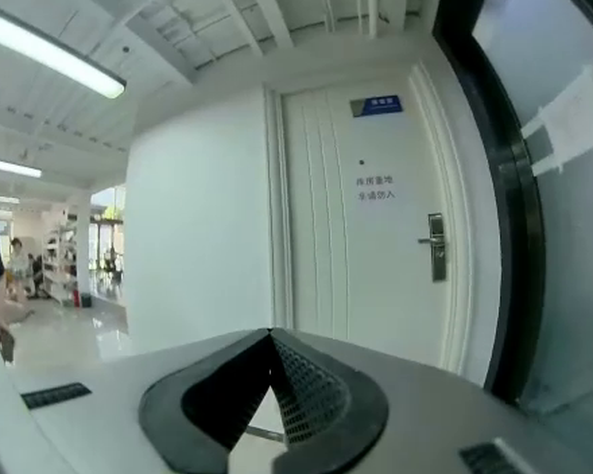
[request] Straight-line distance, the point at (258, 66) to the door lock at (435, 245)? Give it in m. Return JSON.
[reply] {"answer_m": 1.598}
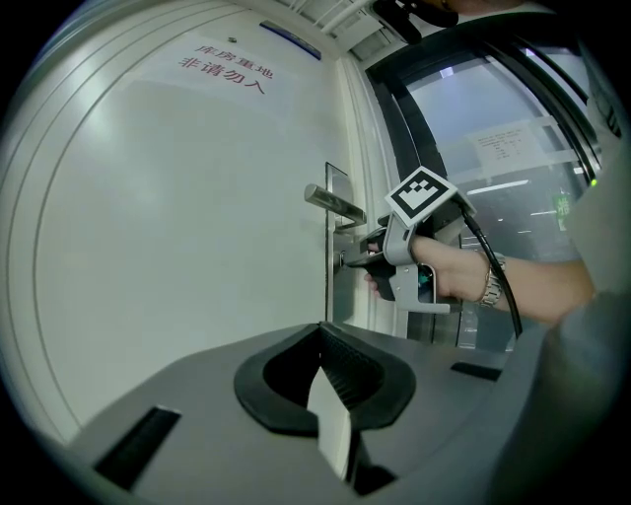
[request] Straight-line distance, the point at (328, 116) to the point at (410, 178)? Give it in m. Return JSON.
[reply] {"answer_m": 0.316}
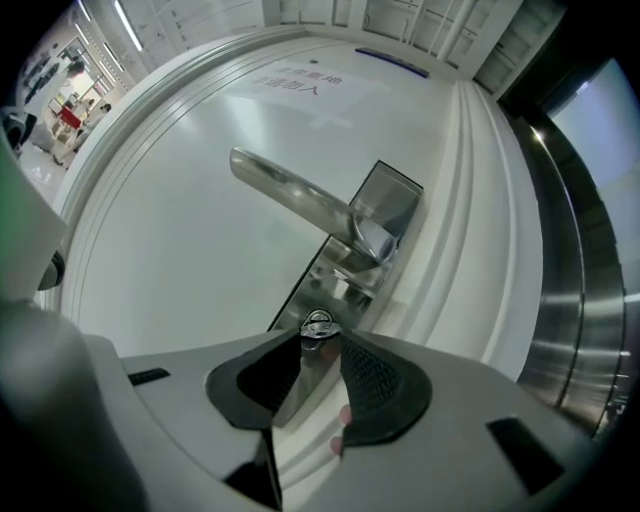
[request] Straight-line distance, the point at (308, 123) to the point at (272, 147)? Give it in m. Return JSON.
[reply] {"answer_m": 0.072}
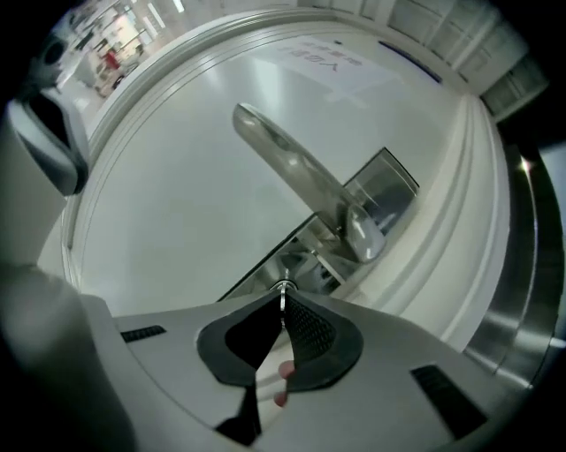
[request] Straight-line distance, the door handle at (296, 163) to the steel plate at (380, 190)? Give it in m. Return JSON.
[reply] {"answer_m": 0.111}
